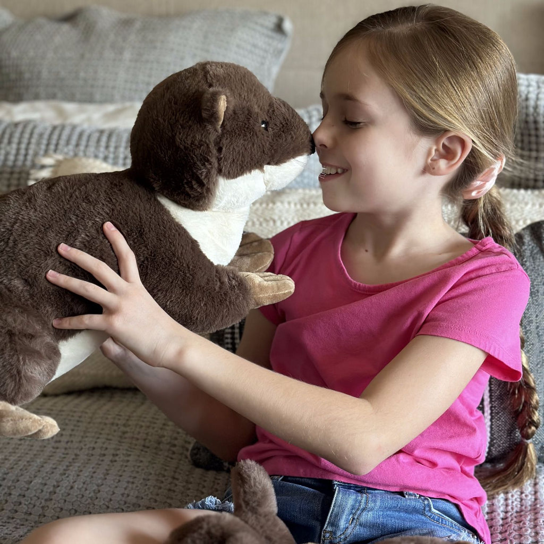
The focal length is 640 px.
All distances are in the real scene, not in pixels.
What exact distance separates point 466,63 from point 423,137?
0.11 m

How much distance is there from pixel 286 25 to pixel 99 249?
117 centimetres

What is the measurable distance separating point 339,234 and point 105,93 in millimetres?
873

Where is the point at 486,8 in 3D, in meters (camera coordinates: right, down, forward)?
(0.55, -0.67, 1.62)

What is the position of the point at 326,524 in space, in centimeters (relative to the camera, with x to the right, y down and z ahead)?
(7, 31, 77)

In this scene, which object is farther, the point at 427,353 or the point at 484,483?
the point at 484,483

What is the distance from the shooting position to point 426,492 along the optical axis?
819 mm

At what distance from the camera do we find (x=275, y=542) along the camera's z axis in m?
0.67

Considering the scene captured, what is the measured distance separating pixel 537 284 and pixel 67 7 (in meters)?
1.51

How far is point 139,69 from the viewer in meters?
1.60

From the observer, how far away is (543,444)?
103cm

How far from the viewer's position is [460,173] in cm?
94

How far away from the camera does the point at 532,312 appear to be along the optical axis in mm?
1035

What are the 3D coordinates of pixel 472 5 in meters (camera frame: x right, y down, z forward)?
(0.51, -0.68, 1.62)

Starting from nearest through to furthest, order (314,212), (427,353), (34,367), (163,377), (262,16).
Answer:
(34,367), (427,353), (163,377), (314,212), (262,16)

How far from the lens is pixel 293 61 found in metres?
1.76

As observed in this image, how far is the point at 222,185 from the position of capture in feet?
2.24

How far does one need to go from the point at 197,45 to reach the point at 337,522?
124 centimetres

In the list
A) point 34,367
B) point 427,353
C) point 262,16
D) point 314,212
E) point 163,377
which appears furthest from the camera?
point 262,16

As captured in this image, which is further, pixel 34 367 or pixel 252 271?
pixel 252 271

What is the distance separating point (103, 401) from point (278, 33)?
1.02 meters

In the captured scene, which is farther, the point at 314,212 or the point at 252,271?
the point at 314,212

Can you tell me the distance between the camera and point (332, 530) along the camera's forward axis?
767 millimetres
